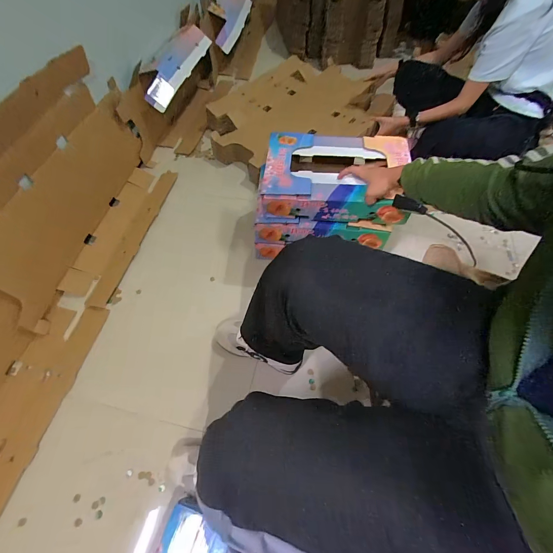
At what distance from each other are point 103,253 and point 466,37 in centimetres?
173.3

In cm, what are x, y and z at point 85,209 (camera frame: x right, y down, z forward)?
(-66.6, -23.4, 102.8)

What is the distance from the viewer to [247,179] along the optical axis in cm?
122.6

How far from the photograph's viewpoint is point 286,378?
841 mm

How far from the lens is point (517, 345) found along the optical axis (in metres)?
0.37

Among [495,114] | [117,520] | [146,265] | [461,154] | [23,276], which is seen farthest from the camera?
[461,154]

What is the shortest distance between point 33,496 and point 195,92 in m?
1.64

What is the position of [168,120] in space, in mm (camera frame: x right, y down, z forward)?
(-478, -690, 1303)

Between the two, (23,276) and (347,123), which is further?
(347,123)

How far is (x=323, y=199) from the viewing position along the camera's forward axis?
2.536 feet

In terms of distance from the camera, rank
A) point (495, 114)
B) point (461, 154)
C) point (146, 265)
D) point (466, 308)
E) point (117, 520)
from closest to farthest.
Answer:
1. point (466, 308)
2. point (117, 520)
3. point (146, 265)
4. point (495, 114)
5. point (461, 154)

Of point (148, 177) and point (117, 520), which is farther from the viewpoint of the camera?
point (148, 177)

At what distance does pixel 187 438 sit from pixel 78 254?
693 millimetres

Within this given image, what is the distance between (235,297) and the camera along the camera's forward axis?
956mm

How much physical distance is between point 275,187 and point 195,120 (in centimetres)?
94.4

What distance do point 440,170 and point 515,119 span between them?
0.99 metres

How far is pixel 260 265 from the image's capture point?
3.312ft

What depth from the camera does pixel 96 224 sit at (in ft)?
3.42

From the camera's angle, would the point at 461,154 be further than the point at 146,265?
Yes

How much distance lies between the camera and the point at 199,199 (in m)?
1.17

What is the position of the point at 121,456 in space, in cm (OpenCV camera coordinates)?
(-38.7, 44.9, 73.8)

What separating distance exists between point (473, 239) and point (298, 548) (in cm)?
108.8

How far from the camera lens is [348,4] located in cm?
155.3
